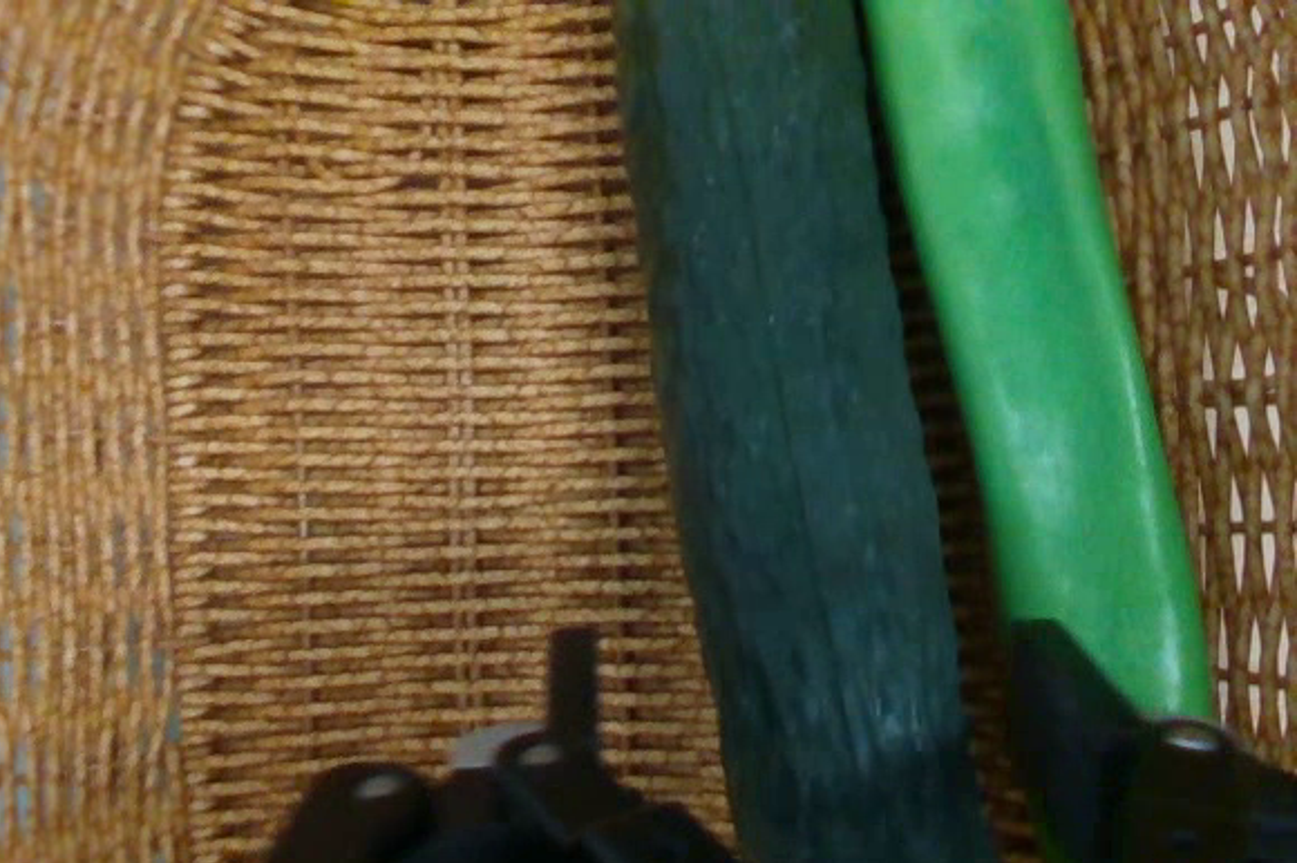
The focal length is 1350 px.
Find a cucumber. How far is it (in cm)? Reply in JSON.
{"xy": [801, 492], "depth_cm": 18.5}
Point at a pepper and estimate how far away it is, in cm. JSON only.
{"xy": [980, 83], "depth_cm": 19.6}
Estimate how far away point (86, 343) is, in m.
0.25
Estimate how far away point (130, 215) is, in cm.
25.2
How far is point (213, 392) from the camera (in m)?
0.25
